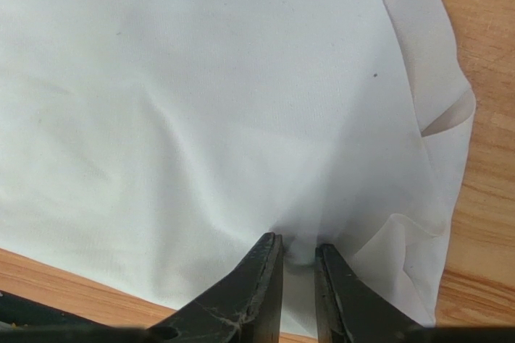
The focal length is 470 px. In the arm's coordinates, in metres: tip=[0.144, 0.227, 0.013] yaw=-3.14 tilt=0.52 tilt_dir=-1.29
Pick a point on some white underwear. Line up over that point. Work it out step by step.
White underwear: at (115, 103)
Spot straight below the gripper: (299, 253)
Gap right in the picture: about -0.057 m
Gap up in the picture: about 0.046 m
Picture right, in the arm's axes = (cos(yaw), sin(yaw)) = (cos(-3.14), sin(-3.14)) = (-1.000, -0.002)
Picture up, in the arm's axes = (-sin(yaw), cos(yaw)) = (0.002, -1.000)
Move = gap right * picture right + gap up * picture up = -0.057 * (-1.000, -0.002) + 0.046 * (0.002, -1.000) = (0.057, -0.046) m
Goal = tip + move = (0.144, 0.227) + (0.057, -0.046) = (0.201, 0.181) m
Distance to move = sqrt(0.057^2 + (-0.046)^2) = 0.073 m
Lined up to begin with (within 0.02 m)? 0.073 >= 0.02, so no
